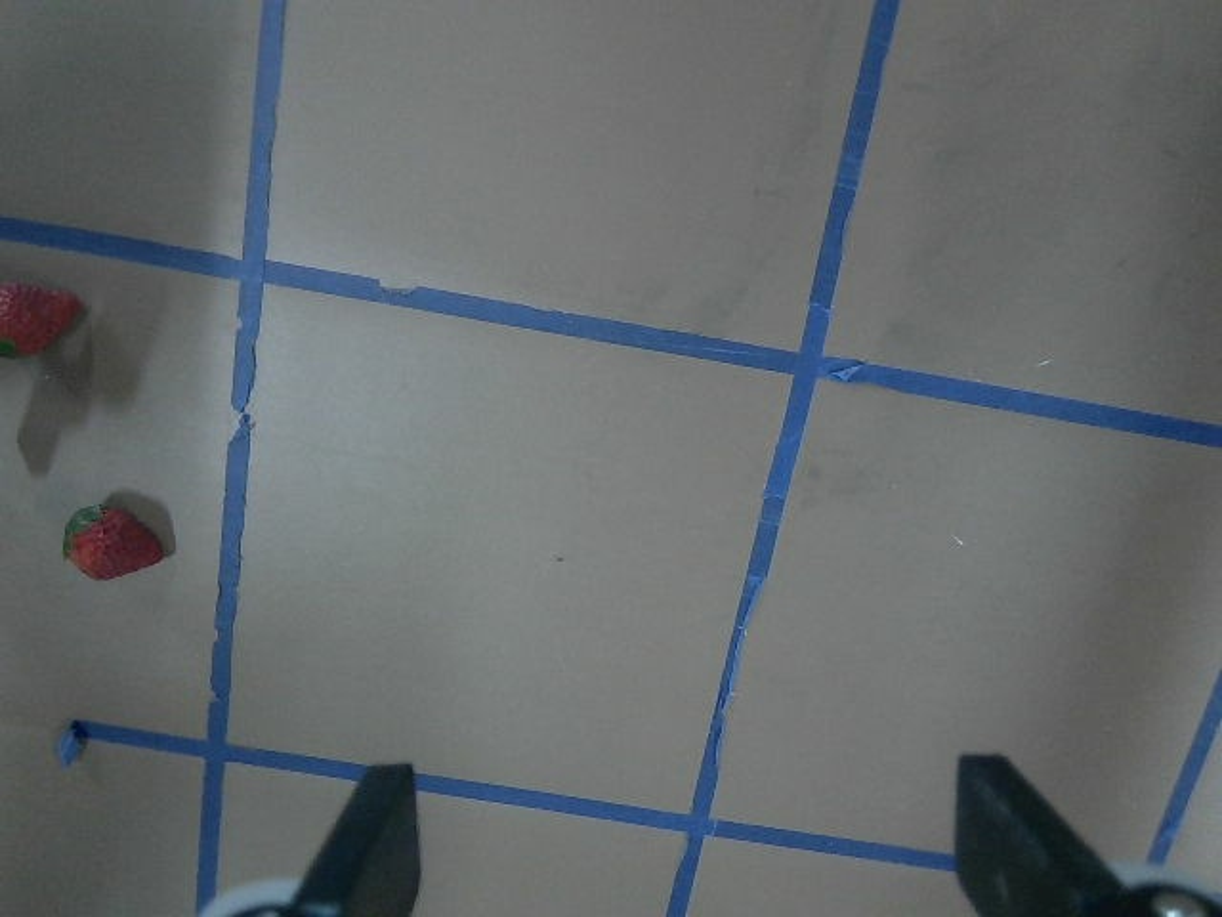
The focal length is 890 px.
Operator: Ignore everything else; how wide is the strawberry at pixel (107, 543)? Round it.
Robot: 0.04 m
